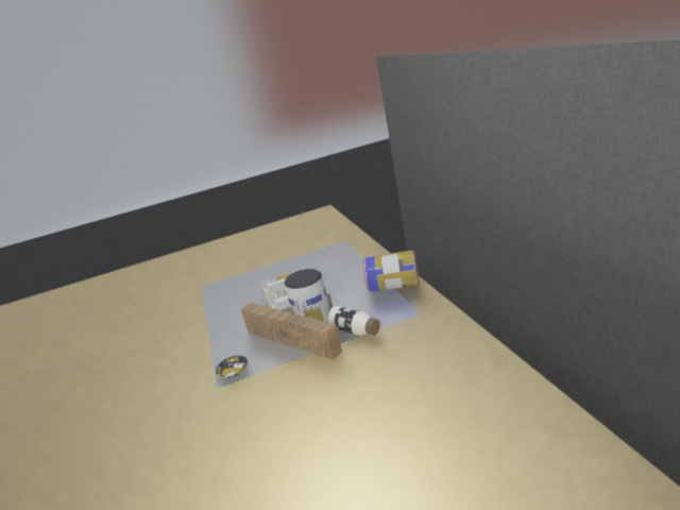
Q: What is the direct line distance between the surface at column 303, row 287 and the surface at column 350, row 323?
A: 11cm.
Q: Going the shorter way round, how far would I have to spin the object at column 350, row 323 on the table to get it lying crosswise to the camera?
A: 38 deg.
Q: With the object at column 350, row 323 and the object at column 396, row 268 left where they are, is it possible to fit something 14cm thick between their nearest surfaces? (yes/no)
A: No.
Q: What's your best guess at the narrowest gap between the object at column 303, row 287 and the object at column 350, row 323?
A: 1cm.
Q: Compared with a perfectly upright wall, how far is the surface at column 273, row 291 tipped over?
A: 90 deg.
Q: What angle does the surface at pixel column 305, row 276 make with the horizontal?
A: 0 deg.
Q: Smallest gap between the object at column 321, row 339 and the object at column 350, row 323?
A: 4cm.
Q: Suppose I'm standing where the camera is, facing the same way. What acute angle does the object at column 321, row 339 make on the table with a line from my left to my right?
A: 38 deg.
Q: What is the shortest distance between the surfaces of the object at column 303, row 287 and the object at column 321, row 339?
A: 1cm.
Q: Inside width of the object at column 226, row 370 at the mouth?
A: 5cm.
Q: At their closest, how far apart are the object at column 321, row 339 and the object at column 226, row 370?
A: 7cm.
